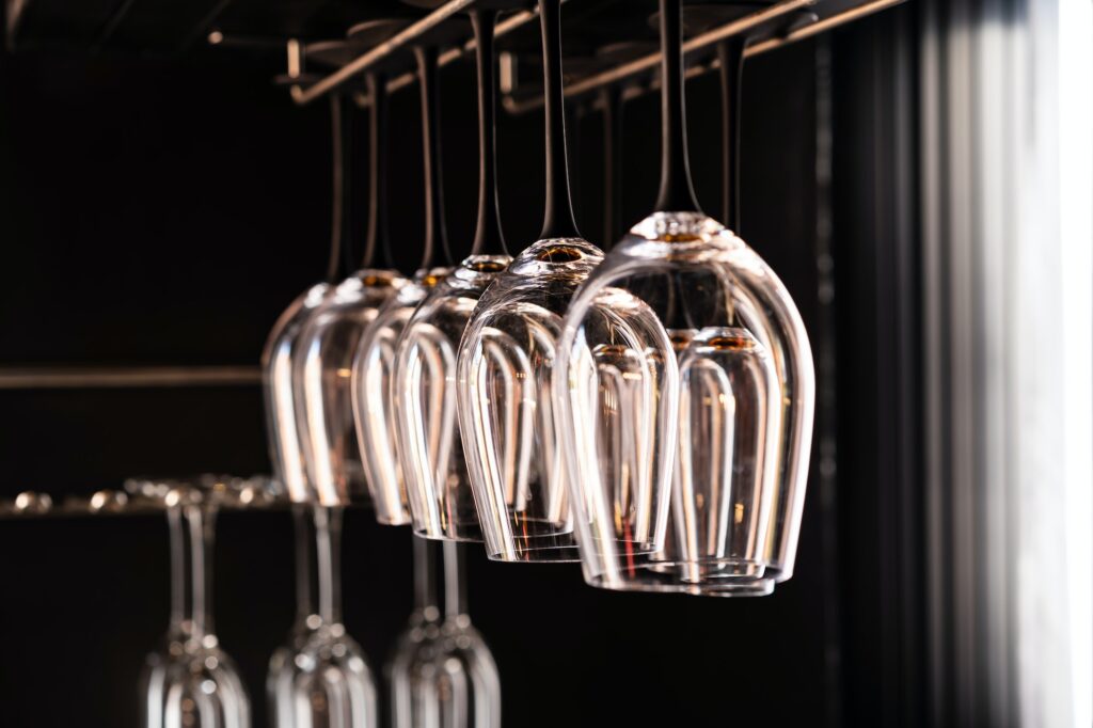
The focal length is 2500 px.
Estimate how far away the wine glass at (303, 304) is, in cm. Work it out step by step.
Edges: (336, 93), (285, 494)
Actual span ~ 18.9 cm
Span in the image = sqrt((336 - 285)**2 + (494 - 93)**2) = 404 px
Depth = focal length * actual span / span in the image = 2500 * 18.9 / 404 = 117.0 cm
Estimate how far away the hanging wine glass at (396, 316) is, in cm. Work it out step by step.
Edges: (435, 60), (368, 489)
Actual span ~ 18.4 cm
Span in the image = sqrt((435 - 368)**2 + (489 - 60)**2) = 434 px
Depth = focal length * actual span / span in the image = 2500 * 18.4 / 434 = 106.0 cm
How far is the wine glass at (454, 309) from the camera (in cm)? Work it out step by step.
Edges: (487, 10), (430, 539)
Actual span ~ 20.9 cm
Span in the image = sqrt((487 - 430)**2 + (539 - 10)**2) = 532 px
Depth = focal length * actual span / span in the image = 2500 * 20.9 / 532 = 98.2 cm
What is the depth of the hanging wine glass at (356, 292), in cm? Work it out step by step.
Edges: (383, 78), (313, 500)
Actual span ~ 19.6 cm
Span in the image = sqrt((383 - 313)**2 + (500 - 78)**2) = 428 px
Depth = focal length * actual span / span in the image = 2500 * 19.6 / 428 = 114.5 cm
